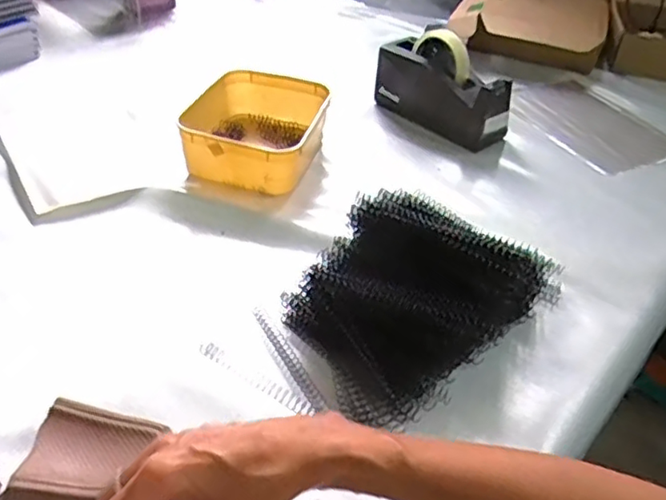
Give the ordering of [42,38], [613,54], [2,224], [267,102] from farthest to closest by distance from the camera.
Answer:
[613,54], [42,38], [267,102], [2,224]

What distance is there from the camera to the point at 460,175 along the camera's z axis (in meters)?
0.843

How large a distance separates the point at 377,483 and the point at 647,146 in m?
0.799

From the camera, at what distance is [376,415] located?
49.0cm

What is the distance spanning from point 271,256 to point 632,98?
0.744 metres

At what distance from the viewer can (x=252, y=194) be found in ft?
2.454

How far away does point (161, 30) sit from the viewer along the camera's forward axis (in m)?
1.210

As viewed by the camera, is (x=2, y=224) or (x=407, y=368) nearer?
(x=407, y=368)

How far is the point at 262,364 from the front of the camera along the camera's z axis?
536mm

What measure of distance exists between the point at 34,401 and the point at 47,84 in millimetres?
655

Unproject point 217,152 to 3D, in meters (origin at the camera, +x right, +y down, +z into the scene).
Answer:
(-0.137, -0.115, 0.730)

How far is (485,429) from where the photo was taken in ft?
1.617

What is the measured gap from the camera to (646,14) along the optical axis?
125.5 cm

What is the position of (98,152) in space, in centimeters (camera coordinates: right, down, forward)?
(-30.2, -12.5, 79.2)

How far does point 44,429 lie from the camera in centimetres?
45.0

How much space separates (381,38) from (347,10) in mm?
140

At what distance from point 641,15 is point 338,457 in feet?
4.203

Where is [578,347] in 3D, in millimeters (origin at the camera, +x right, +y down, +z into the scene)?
(228, 90, 572)

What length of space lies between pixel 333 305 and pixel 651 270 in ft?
1.291

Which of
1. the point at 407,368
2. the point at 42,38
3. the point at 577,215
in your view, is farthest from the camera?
the point at 42,38

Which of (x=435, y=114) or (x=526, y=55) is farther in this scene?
(x=526, y=55)

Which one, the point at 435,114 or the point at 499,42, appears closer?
the point at 435,114

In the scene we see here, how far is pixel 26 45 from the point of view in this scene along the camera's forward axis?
3.368ft
